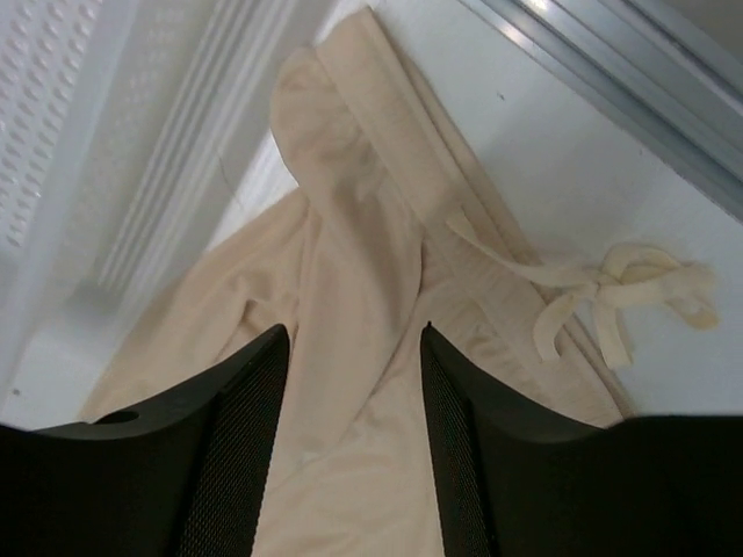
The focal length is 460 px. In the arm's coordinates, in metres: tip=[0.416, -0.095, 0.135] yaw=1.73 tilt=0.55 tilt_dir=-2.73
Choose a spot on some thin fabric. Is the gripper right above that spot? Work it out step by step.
Thin fabric: pixel (362, 258)
Going straight down, the gripper lands at: (393, 240)
Offset right in the image ~ -0.018 m
Offset up in the image ~ -0.011 m
Image right, in the arm's axes = (cos(yaw), sin(yaw)) = (cos(1.73), sin(1.73)) = (-0.159, 0.987)
Image up, in the arm's axes = (-sin(yaw), cos(yaw)) = (-0.987, -0.159)
Move = offset right * image right + offset up * image up = -0.018 * (-0.159, 0.987) + (-0.011) * (-0.987, -0.159) = (0.014, -0.016) m
New position = tip + move = (0.416, -0.095) + (0.014, -0.016) = (0.430, -0.111) m
Distance to move = sqrt(0.014**2 + (-0.016)**2) = 0.021 m
Lined up (within 0.02 m)? 0.021 >= 0.02, so no
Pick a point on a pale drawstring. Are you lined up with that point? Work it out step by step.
Pale drawstring: pixel (639, 275)
Going straight down, the gripper lands at: (393, 240)
Offset right in the image ~ 0.139 m
Offset up in the image ~ -0.014 m
Image right, in the arm's axes = (cos(yaw), sin(yaw)) = (cos(1.73), sin(1.73)) = (-0.159, 0.987)
Image up, in the arm's axes = (-sin(yaw), cos(yaw)) = (-0.987, -0.159)
Move = offset right * image right + offset up * image up = 0.139 * (-0.159, 0.987) + (-0.014) * (-0.987, -0.159) = (-0.008, 0.139) m
New position = tip + move = (0.416, -0.095) + (-0.008, 0.139) = (0.408, 0.044) m
Distance to move = sqrt((-0.008)**2 + 0.139**2) = 0.139 m
Lined up (within 0.02 m)? 0.139 >= 0.02, so no
